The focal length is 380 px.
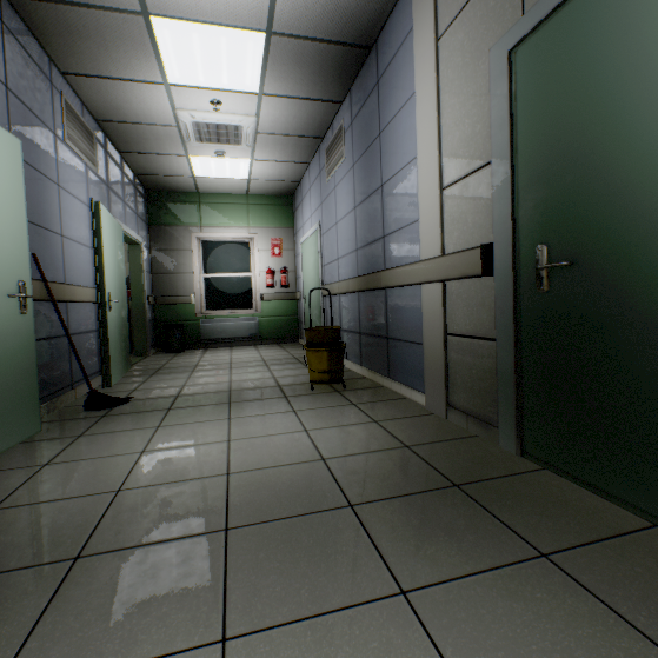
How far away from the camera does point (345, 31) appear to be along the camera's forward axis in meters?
3.30

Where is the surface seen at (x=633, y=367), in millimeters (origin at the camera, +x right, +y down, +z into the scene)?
(1135, 142, 1382)

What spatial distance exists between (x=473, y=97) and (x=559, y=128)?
30.0 inches

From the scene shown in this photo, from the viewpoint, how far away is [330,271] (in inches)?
221

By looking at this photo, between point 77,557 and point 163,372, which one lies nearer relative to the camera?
point 77,557

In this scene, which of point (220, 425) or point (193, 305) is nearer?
point (220, 425)

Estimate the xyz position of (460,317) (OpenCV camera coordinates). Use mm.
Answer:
(867, -82, 2449)

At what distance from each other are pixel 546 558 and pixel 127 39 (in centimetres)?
469

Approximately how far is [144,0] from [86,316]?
9.99 ft

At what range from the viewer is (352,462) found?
2.03 meters

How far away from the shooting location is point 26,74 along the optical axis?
3155 millimetres

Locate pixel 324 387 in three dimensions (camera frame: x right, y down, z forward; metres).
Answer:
(-0.04, 0.59, 3.83)

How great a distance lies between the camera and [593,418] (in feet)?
5.11

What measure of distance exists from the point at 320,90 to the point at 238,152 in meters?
2.14

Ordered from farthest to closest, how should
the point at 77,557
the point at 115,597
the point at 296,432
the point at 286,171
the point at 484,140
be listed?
1. the point at 286,171
2. the point at 296,432
3. the point at 484,140
4. the point at 77,557
5. the point at 115,597

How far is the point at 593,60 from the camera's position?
1.44 metres

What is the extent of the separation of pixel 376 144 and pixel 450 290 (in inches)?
75.6

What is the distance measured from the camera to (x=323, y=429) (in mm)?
2581

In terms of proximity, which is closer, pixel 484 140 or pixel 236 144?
pixel 484 140

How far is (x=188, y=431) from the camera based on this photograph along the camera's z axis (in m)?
2.67

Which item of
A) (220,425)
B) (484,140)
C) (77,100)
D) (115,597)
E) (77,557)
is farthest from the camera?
(77,100)

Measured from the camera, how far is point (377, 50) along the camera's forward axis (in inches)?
136

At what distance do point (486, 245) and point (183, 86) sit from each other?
3887mm
